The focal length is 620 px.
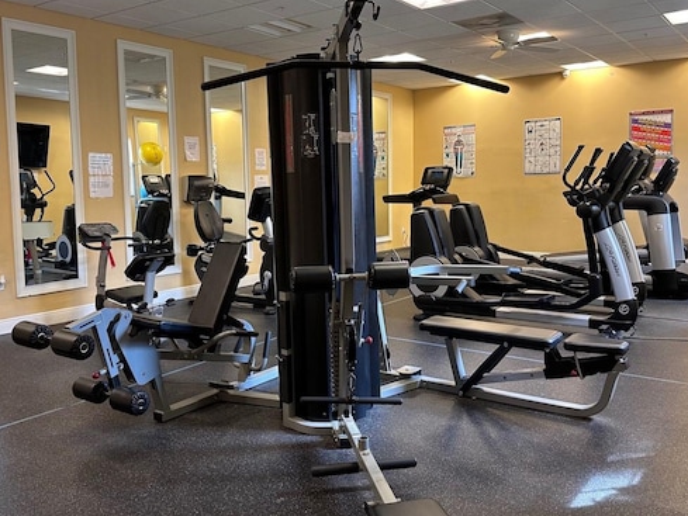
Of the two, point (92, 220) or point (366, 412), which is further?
point (92, 220)

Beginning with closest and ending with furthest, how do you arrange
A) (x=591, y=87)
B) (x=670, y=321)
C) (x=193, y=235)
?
(x=670, y=321)
(x=193, y=235)
(x=591, y=87)

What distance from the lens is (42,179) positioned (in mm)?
5400

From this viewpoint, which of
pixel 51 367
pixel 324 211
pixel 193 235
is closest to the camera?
pixel 324 211

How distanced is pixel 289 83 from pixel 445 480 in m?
1.80

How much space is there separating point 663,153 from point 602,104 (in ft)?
3.49

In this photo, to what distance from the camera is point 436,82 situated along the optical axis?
32.2 feet

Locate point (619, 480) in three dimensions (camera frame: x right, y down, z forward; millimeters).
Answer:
(1056, 851, 2446)

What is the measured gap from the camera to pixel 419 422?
3.06 meters

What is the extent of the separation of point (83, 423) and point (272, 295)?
8.37 ft

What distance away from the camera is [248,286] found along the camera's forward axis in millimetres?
7102

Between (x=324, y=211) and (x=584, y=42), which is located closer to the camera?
(x=324, y=211)

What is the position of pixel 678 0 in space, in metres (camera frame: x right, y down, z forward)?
(2.94, -2.26, 5.46)

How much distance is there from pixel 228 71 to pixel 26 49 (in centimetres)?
237

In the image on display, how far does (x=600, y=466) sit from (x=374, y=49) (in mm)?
5723

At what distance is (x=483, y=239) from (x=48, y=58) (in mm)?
4215

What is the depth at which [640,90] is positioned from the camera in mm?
8413

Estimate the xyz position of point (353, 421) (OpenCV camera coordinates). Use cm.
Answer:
(4, 72, 279)

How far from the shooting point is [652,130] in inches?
330

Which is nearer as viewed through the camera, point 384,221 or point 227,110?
point 227,110

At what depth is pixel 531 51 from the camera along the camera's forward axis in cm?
752

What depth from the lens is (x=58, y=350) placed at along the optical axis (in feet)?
8.46

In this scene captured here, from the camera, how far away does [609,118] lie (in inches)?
342
